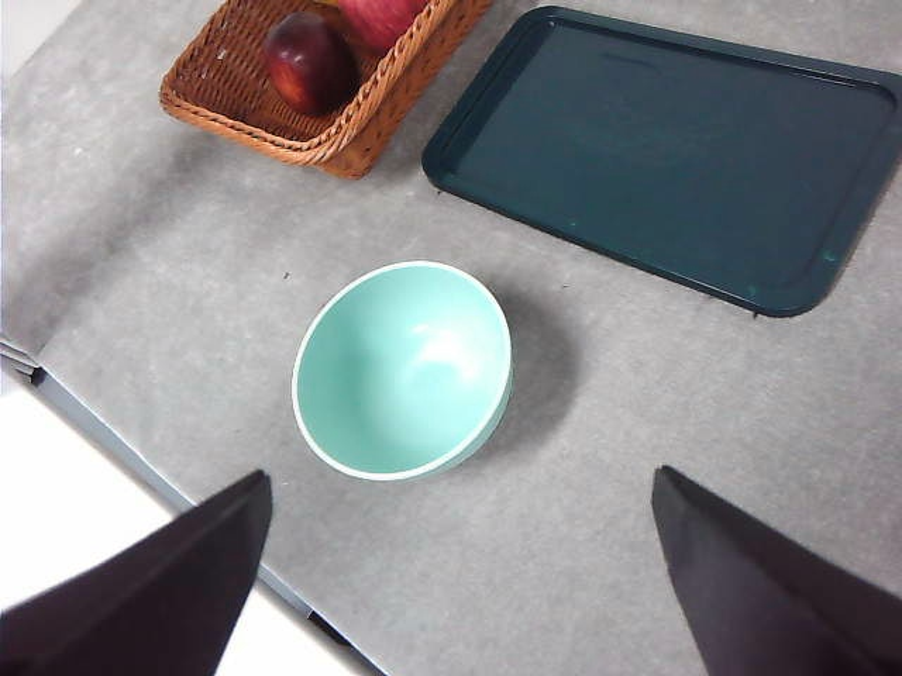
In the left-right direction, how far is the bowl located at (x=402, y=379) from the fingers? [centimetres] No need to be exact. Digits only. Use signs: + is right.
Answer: -4
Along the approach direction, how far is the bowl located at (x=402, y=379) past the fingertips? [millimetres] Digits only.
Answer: 241
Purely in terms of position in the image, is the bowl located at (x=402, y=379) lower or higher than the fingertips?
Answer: Higher
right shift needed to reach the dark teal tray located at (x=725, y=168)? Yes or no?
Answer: Yes
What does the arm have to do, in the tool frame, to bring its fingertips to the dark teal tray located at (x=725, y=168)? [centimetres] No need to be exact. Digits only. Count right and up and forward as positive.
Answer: (15, 3, 28)
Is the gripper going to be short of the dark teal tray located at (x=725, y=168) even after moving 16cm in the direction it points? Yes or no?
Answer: Yes
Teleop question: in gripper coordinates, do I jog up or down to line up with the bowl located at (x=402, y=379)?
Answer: down
